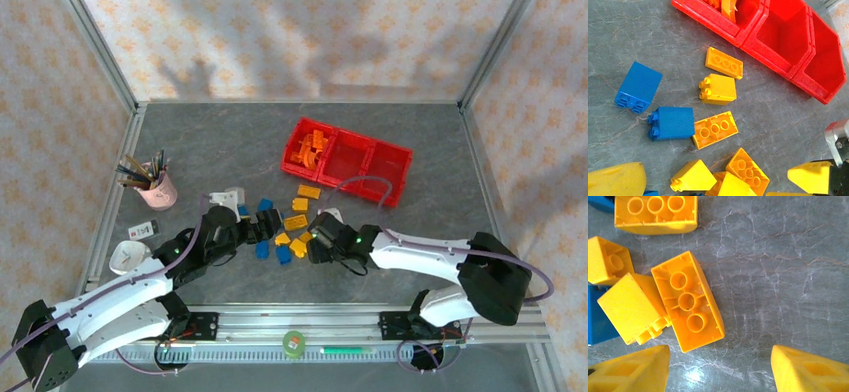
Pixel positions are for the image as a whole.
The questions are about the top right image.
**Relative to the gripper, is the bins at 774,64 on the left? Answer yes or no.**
no

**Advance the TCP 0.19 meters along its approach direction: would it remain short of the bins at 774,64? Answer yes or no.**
yes

